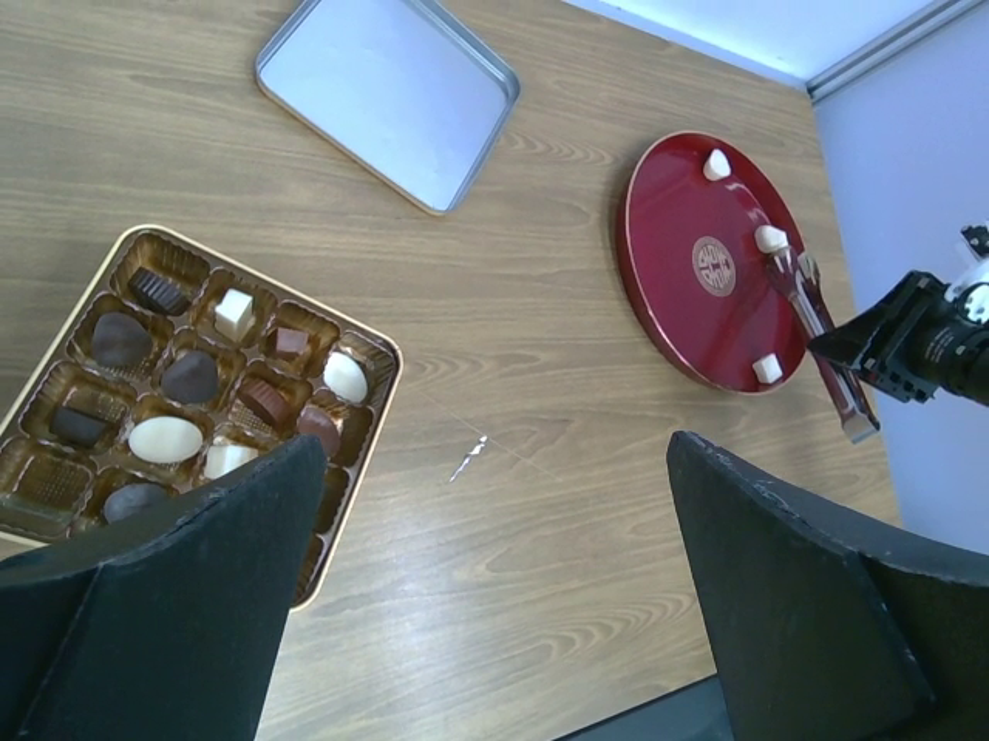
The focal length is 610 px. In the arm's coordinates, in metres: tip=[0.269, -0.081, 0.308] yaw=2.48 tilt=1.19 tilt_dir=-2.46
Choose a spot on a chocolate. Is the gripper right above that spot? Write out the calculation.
Chocolate: pixel (121, 343)
Going straight down, the gripper lands at: (278, 499)
Offset right in the image: about -0.101 m
Offset up in the image: about 0.086 m
Image right, in the arm's axes = (cos(yaw), sin(yaw)) = (cos(2.48), sin(2.48)) = (-0.789, 0.614)
Image up, in the arm's axes = (-sin(yaw), cos(yaw)) = (-0.614, -0.789)
Move = offset right * image right + offset up * image up = -0.101 * (-0.789, 0.614) + 0.086 * (-0.614, -0.789) = (0.027, -0.130) m
Target = tip + move = (0.269, -0.081) + (0.027, -0.130) = (0.296, -0.211) m
Distance to move = sqrt(0.027^2 + (-0.130)^2) = 0.133 m
Lined up (within 0.02 m)? 0.133 >= 0.02, so no
